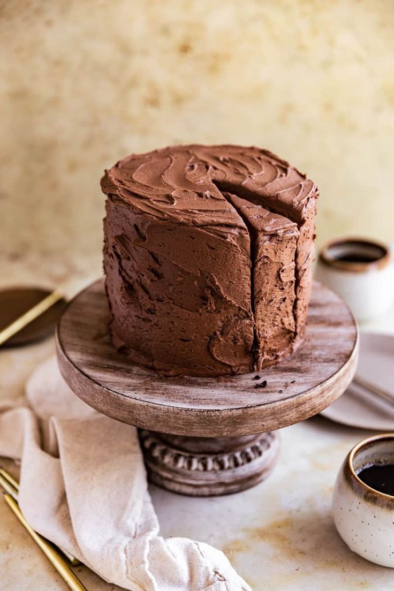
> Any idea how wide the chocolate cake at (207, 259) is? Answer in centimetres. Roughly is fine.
16 cm
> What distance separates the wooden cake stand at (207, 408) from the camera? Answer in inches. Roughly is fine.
32 in
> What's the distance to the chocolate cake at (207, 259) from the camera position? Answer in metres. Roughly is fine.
0.80 m
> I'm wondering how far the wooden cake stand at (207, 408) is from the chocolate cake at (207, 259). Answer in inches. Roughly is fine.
4 in
